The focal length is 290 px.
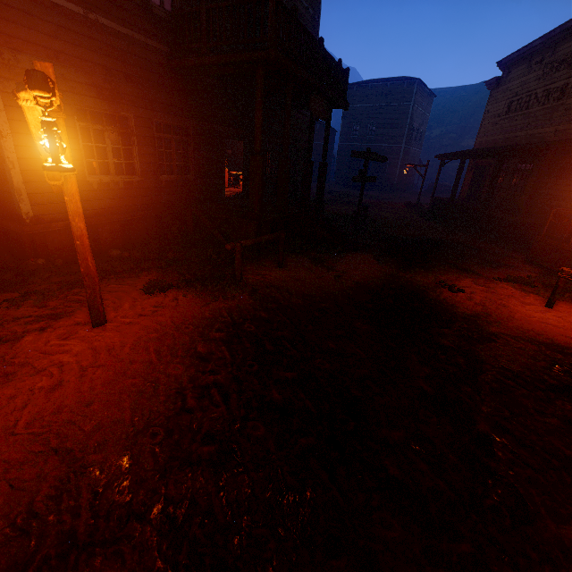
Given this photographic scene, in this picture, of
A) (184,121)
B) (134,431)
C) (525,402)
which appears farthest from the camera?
(184,121)

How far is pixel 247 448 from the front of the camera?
110 inches

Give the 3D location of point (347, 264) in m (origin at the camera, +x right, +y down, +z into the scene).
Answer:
(1.75, -0.63, 8.17)

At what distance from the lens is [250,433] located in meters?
2.95

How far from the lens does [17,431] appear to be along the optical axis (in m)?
2.76

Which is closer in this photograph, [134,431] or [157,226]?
[134,431]

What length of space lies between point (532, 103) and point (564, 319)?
47.4 feet

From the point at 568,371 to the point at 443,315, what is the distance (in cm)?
192

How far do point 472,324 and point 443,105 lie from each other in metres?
76.9

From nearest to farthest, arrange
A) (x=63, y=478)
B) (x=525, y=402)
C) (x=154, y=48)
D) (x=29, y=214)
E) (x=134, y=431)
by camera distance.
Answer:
(x=63, y=478) → (x=134, y=431) → (x=525, y=402) → (x=29, y=214) → (x=154, y=48)

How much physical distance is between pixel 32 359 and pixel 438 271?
906 cm

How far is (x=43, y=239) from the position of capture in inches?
242

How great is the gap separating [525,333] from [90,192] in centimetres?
958

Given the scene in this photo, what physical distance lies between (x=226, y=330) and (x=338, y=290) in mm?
2903

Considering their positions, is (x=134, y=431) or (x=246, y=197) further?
(x=246, y=197)

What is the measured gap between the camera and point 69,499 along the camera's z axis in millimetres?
2285

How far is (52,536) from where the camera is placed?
206 cm

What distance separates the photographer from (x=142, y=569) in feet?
6.35

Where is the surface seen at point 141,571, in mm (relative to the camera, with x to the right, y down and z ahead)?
(-973, 1926, 1929)

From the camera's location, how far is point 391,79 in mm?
31141

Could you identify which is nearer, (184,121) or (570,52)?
(184,121)

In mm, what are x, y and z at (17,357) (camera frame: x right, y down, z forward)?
(-3503, 927, 3730)

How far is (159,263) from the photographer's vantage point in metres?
7.23
